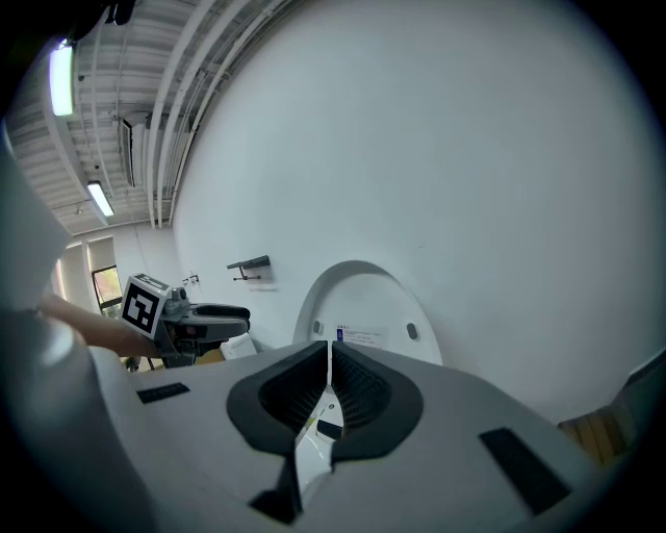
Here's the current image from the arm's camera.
What's the z-distance of the point at (393,166) from the camera? ~34.9 centimeters
am i right that the point at (362,286) is further from camera than the point at (228,203) nope
Is the point at (413,346) nearer to the point the photo was taken from than the point at (365,206)? yep
What is the distance between the camera and the point at (381,271)? ~36.9 centimeters
Work out how far the point at (370,207) is from the camera's viewpoint. ~40.8 centimeters
How far apart, point to point, are the point at (413,346) and the point at (362,286)? ~19.2 centimeters
Next, the distance between the point at (381,271) and the point at (228,203). ~97.6 centimeters
